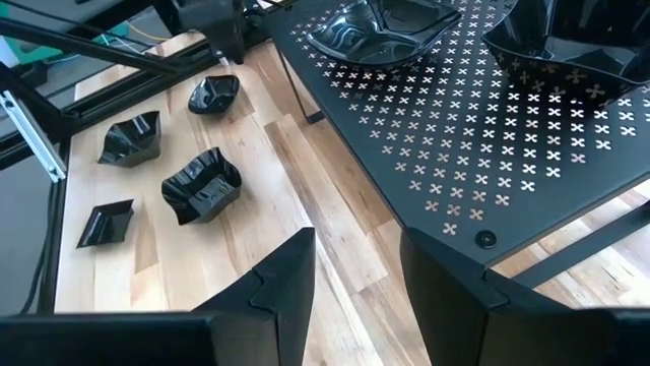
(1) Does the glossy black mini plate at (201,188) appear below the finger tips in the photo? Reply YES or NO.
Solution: NO
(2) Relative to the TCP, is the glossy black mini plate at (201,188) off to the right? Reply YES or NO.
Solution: NO
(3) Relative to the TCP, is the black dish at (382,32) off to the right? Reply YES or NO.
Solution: YES
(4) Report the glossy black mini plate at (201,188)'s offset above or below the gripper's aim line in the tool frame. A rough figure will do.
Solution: down by 10 cm
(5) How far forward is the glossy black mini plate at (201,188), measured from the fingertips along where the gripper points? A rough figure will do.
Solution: 30 cm
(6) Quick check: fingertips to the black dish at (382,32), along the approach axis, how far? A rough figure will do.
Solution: 18 cm
